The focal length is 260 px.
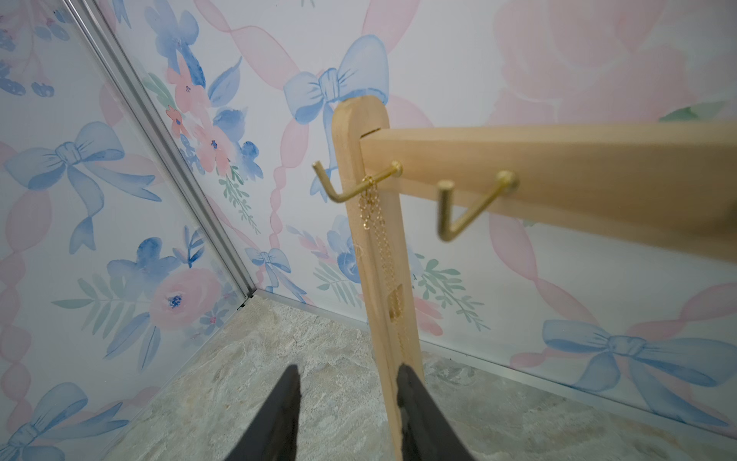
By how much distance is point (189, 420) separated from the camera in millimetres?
420

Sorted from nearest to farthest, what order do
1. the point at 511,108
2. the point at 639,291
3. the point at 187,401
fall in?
the point at 511,108
the point at 639,291
the point at 187,401

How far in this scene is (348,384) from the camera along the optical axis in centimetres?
40.1

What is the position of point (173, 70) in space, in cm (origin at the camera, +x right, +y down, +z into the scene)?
(-28.0, -23.5, 40.4)

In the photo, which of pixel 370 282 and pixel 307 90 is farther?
pixel 307 90

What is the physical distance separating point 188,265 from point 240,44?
1.460ft

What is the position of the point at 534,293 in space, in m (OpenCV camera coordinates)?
(0.214, 0.068, 0.301)

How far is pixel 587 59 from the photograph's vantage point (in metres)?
0.19

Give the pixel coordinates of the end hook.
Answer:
[346,196]

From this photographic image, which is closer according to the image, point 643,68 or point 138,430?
point 643,68

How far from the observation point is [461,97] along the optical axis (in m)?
0.24

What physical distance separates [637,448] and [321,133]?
0.48 m

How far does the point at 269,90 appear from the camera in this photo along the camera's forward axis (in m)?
0.34

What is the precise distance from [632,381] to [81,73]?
0.86 metres

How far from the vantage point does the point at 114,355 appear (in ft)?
1.57

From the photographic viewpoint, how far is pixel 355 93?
0.28 m

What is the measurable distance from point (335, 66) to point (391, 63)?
0.07m

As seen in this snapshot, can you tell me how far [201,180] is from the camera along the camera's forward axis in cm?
53.6
